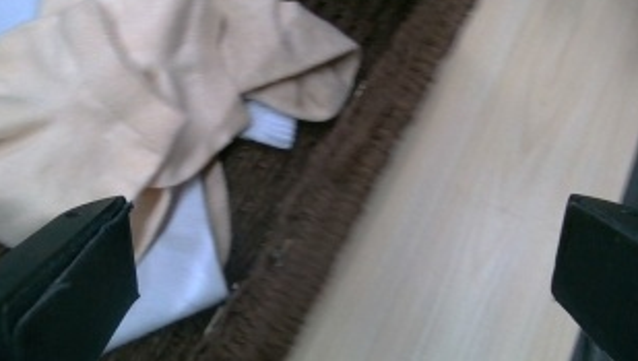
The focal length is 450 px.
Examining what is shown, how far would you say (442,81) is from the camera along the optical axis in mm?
280

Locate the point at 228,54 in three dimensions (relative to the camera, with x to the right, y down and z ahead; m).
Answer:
(-0.045, -0.063, 0.222)

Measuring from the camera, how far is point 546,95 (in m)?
0.296

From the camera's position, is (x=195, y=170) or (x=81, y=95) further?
(x=195, y=170)

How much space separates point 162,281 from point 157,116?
0.071 meters

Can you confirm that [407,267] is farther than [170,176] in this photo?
Yes

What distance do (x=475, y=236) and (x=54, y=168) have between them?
21.6cm

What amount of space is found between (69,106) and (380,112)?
0.127 m

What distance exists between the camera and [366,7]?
10.56 inches

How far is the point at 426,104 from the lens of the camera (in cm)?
27.3

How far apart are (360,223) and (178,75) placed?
0.120 meters

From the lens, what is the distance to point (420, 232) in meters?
0.253

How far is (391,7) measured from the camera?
272 millimetres

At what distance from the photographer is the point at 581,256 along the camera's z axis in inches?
3.40

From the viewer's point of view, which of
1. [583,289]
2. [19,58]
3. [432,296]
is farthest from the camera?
[432,296]

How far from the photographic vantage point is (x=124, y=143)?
0.184m

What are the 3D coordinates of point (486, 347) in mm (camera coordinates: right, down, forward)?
(91, 91, 247)
